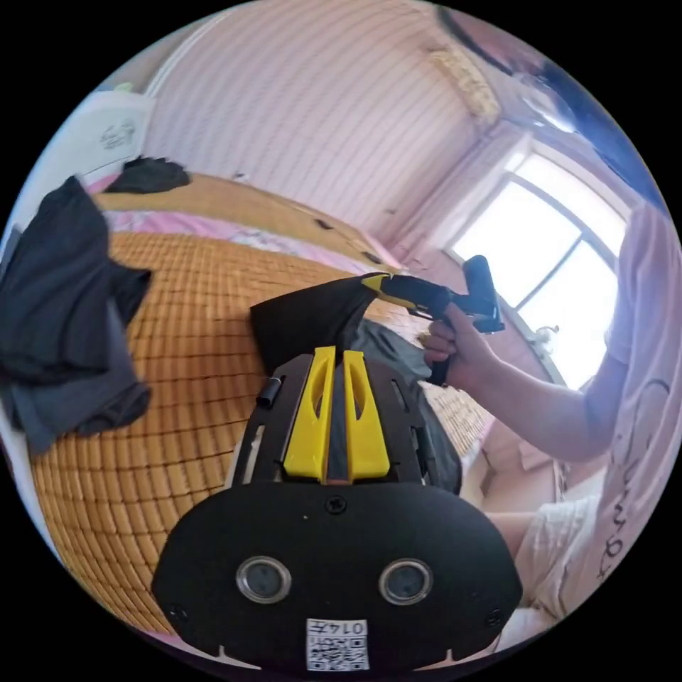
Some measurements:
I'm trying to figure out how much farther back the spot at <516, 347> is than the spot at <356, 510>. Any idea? 1.28 m
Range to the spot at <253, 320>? 0.38 m
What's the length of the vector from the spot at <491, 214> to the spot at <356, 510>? 2.57 m
